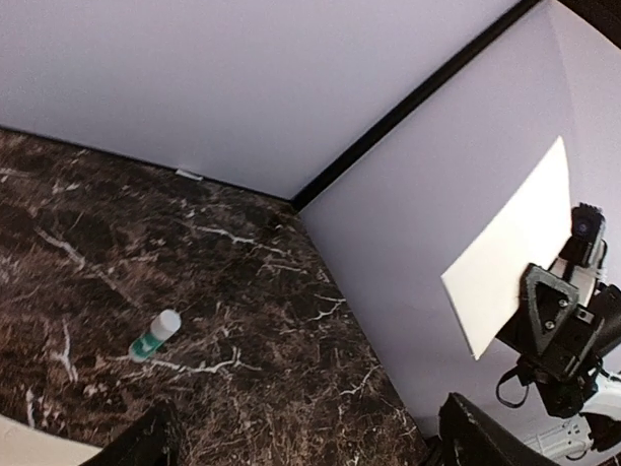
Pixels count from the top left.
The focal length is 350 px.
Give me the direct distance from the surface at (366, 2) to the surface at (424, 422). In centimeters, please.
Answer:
92.0 cm.
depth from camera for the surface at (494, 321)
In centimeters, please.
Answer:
20.0 cm.
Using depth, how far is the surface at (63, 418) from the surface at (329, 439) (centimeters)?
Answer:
38.3 cm.
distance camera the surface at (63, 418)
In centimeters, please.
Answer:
23.7 cm.
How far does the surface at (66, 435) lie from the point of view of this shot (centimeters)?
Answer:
22.9 cm.
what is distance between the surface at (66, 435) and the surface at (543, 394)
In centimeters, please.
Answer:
49.1 cm.
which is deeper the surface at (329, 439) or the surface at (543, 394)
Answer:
The surface at (329, 439).
